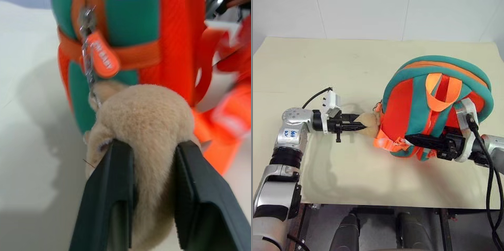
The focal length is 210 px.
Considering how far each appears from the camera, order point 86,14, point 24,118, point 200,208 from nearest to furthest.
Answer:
point 200,208 < point 86,14 < point 24,118

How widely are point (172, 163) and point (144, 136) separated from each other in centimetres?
1.4

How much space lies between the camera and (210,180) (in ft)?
0.205

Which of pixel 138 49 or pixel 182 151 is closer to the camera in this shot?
pixel 182 151

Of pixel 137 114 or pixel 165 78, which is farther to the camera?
pixel 165 78

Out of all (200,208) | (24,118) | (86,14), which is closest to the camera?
(200,208)

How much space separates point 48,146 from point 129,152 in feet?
0.596

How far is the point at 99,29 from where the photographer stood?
0.117m

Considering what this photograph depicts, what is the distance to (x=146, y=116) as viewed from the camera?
78 millimetres

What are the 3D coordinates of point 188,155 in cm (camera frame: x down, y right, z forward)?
(1.1, 2.1, 7.0)

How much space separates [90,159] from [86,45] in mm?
65

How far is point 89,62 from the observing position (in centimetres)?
11.8

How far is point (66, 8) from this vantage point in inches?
4.87

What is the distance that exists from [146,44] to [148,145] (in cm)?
6.9

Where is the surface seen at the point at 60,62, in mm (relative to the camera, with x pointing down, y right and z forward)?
(-48, -49, 159)

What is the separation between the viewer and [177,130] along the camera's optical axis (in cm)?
7.8

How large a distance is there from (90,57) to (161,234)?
0.095m

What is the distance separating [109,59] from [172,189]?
0.077m

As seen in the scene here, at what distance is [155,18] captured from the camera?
0.110 m

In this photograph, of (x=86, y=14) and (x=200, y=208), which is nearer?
(x=200, y=208)

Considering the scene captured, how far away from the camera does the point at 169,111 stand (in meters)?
0.080

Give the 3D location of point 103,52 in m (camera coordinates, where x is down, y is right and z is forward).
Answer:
(-0.040, -0.012, 0.114)

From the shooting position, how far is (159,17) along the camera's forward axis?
110mm
